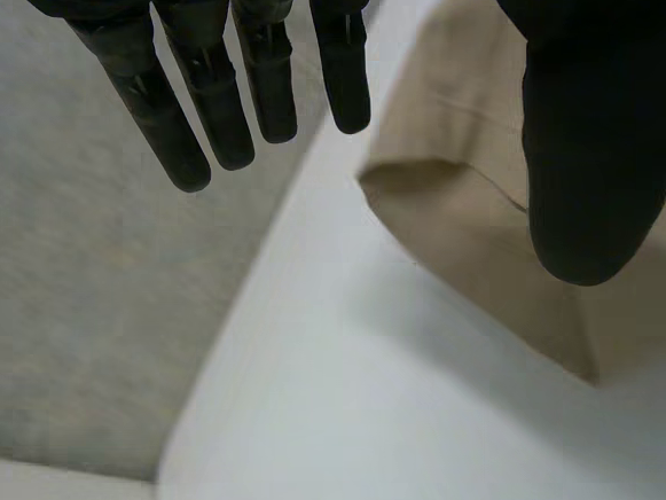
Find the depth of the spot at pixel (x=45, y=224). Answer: approx. 48.8 centimeters
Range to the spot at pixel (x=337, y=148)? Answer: approx. 52.4 centimeters
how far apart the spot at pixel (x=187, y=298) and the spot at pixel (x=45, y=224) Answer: approx. 17.3 centimeters
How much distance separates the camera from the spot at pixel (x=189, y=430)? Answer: approx. 53.6 centimeters
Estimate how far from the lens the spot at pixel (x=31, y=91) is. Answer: approx. 46.4 centimeters
